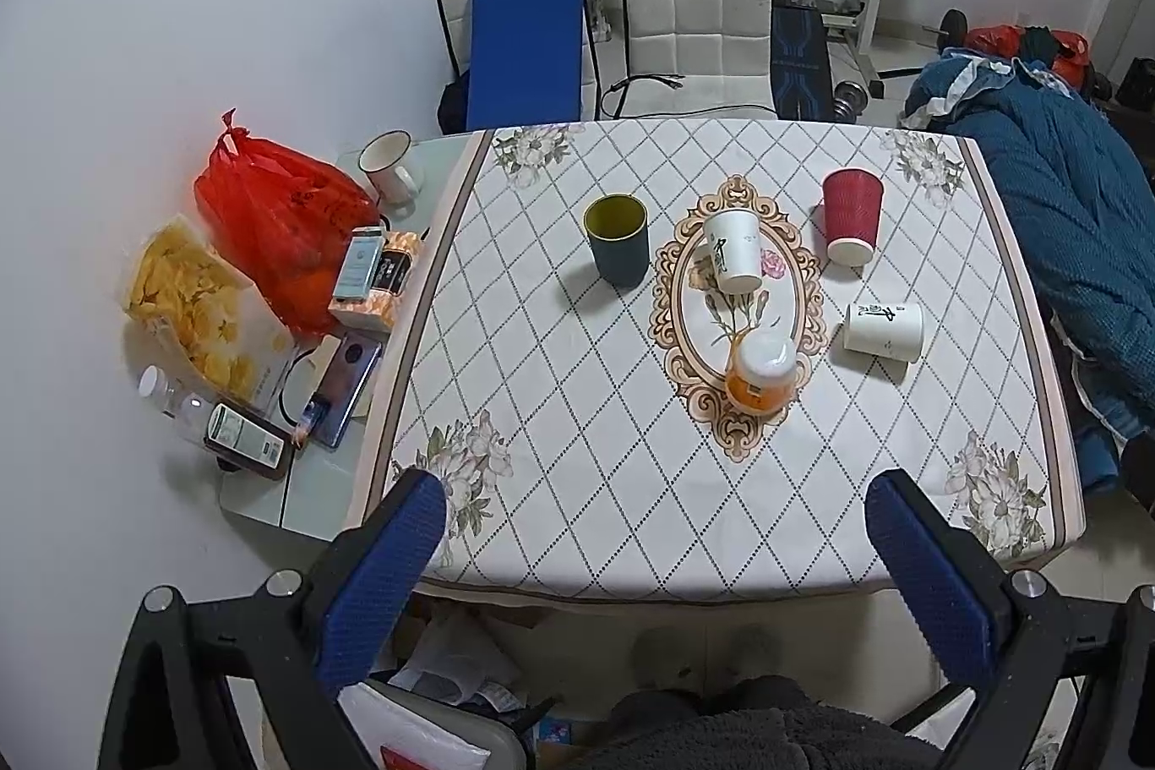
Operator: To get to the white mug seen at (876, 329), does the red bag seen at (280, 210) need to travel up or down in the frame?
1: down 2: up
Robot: 1
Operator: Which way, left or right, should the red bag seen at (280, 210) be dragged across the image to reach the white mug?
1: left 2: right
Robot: 2
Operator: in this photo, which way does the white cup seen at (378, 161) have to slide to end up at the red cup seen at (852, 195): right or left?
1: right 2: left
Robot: 1
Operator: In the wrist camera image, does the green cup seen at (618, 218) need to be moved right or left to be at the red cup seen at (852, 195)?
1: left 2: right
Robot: 2
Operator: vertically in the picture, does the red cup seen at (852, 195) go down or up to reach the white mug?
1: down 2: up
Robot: 1
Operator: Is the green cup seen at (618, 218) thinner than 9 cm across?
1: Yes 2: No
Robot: 1
